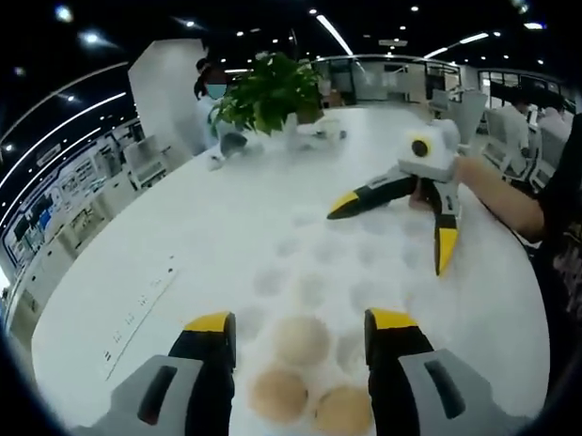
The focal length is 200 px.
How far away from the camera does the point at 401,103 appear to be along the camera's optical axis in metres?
4.44

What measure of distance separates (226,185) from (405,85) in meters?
6.18

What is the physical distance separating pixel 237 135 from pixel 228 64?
4482 mm

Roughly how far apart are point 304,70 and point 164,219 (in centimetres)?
59.4

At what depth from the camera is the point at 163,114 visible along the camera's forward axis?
2.21 metres

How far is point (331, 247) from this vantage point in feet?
0.74

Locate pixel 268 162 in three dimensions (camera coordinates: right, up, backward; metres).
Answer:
(-0.070, 0.172, -0.594)

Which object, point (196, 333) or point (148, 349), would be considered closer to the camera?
point (196, 333)

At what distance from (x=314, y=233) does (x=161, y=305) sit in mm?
248

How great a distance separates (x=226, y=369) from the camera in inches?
2.41

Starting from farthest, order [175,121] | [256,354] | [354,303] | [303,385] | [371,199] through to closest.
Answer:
1. [175,121]
2. [371,199]
3. [354,303]
4. [256,354]
5. [303,385]

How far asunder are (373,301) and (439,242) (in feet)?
0.27

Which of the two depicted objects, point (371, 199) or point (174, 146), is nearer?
point (371, 199)

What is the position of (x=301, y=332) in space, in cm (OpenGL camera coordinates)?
(0.8, -9.6, -14.7)

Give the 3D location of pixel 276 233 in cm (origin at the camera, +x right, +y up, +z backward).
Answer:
(-1.9, -2.1, -26.7)

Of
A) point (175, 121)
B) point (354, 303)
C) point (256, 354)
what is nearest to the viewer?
point (256, 354)

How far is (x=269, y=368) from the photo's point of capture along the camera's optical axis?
0.12 m

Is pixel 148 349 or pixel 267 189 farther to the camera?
pixel 267 189

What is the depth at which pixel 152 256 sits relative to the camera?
32.8 centimetres

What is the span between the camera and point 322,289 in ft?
0.60

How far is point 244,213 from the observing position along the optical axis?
14.85 inches

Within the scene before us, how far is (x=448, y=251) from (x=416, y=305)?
0.06 meters

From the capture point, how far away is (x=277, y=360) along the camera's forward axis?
0.13m
